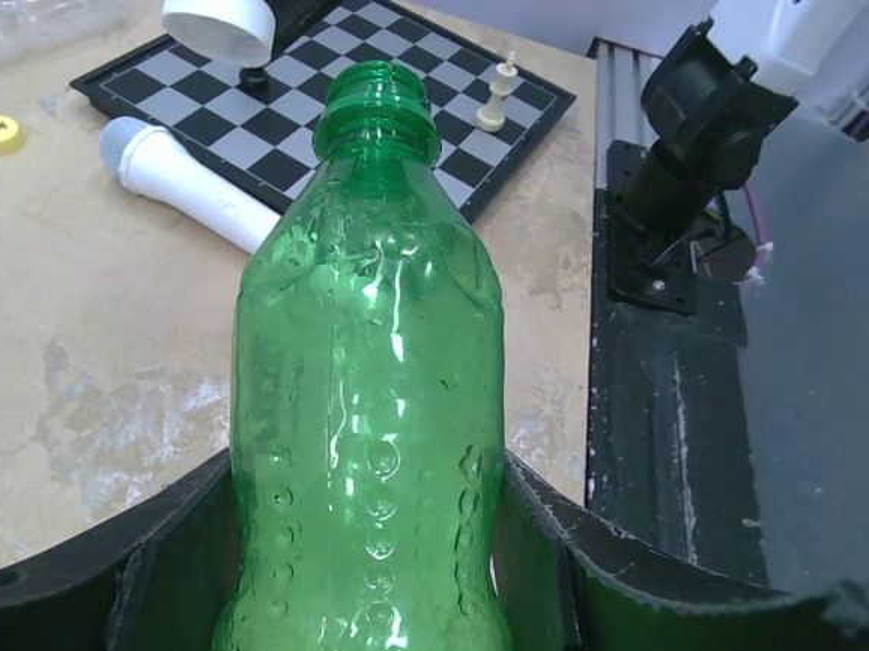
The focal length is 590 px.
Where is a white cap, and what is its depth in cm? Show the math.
Position in the image: (232, 30)
Endpoints: (169, 33), (272, 33)
Span in pixels = 272 - 169 = 103 px
True span ≈ 3.0 cm
Depth = focal length × true span / span in pixels = 590 × 3.0 / 103 = 17.2 cm
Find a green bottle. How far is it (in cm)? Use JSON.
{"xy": [363, 617], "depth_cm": 9.6}
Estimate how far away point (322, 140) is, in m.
0.141
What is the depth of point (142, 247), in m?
0.401
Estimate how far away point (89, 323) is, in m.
0.362
